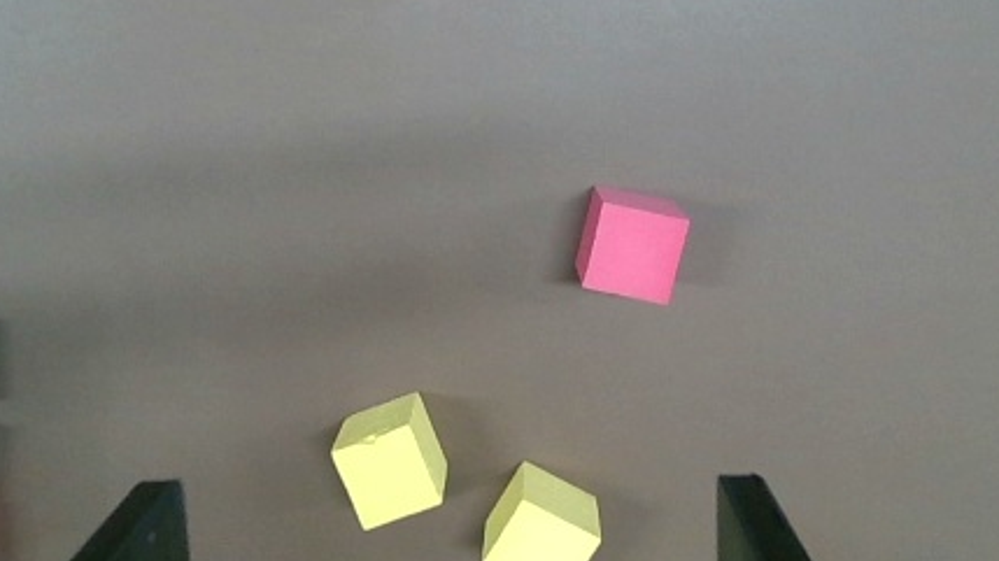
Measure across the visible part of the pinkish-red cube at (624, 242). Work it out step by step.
Real size ≈ 6.7 cm
Opposite edges: (582, 233), (682, 256)
Size in the image = √((682 - 582)² + (256 - 233)²) = 103 px
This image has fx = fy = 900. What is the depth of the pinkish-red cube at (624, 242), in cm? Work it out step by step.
Depth = focal length · real size / size in the image = 900 · 6.7 / 103 = 58.5 cm
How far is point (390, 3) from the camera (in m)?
0.625
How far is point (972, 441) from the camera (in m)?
0.674
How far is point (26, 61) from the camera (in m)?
0.635
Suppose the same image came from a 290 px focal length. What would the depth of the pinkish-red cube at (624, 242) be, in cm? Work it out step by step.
Depth = focal length · real size / size in the image = 290 · 6.7 / 103 = 18.9 cm
